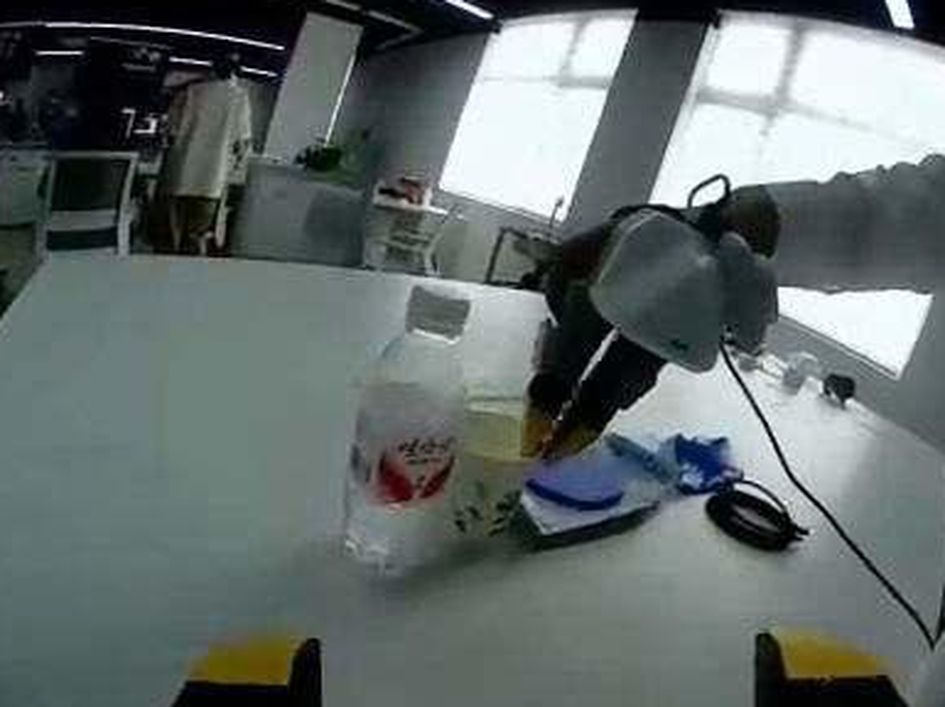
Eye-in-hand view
<question>Find the distance between the white sleeve at 906,224 and the camera. Give it in cm. Tell me briefly.</question>
<answer>27.7 cm from the camera.</answer>
<question>8.5 cm: is the bottle at 411,394 wider than that? True or false?</question>
<answer>False.</answer>
<question>How far from the bottle at 411,394 is the white sleeve at 906,224 (cm)? Tell me briefly.</question>
<answer>Estimated: 34.7 cm.</answer>
